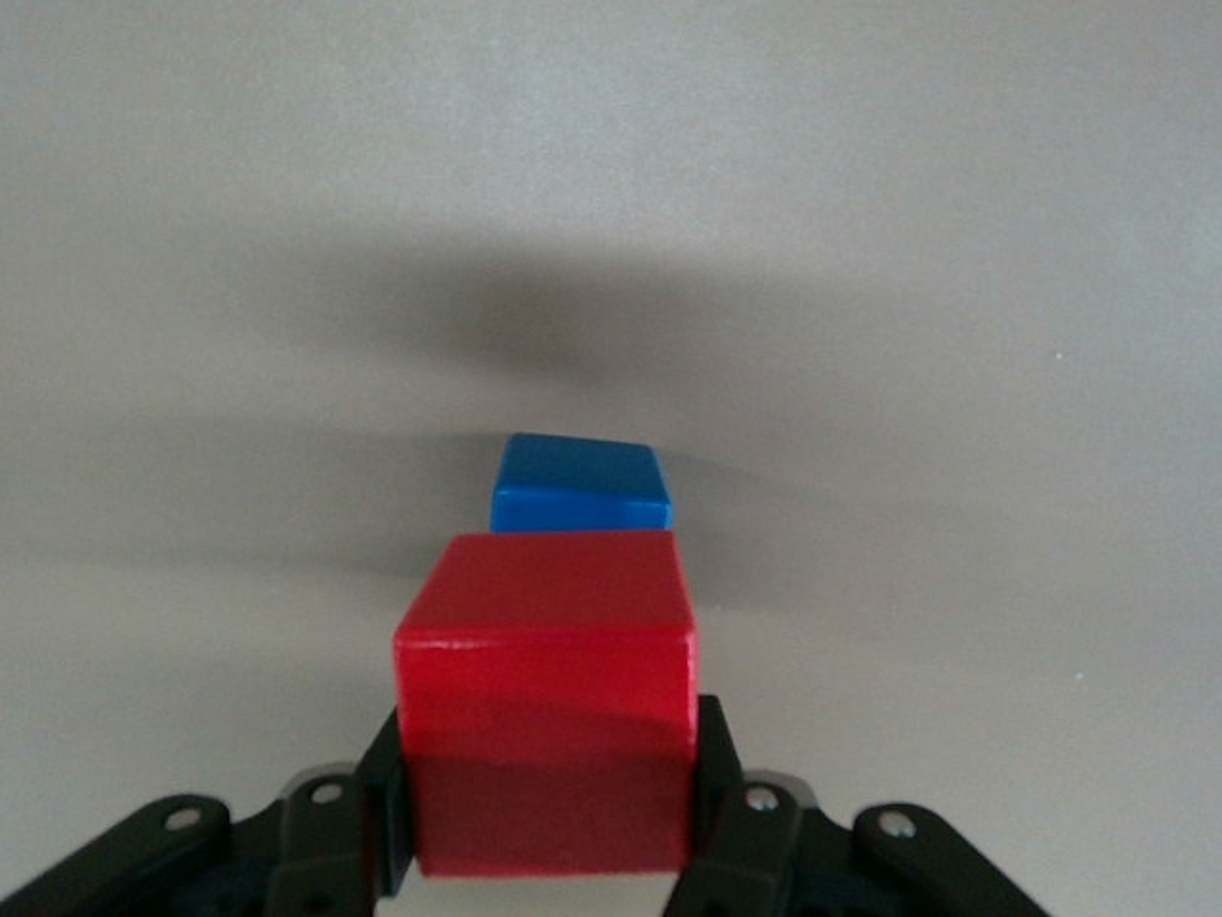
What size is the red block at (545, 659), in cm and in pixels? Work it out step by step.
True size ≈ 6.6 cm
Edges: (543, 536), (550, 874)
Size in the image = √((550 - 543)² + (874 - 536)²) = 338 px
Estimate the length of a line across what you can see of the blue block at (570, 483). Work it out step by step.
True size ≈ 4.9 cm
Edges: (497, 483), (663, 483)
Size in the image = 663 - 497 = 166 px
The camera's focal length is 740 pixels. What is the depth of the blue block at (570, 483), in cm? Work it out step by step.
Distance from the camera = focal length · true size / size in the image = 740 · 4.9 / 166 = 21.8 cm
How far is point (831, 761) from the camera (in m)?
0.296
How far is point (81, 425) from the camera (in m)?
0.236
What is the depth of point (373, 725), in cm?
28.0
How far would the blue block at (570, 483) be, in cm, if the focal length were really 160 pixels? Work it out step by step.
Distance from the camera = focal length · true size / size in the image = 160 · 4.9 / 166 = 4.7 cm
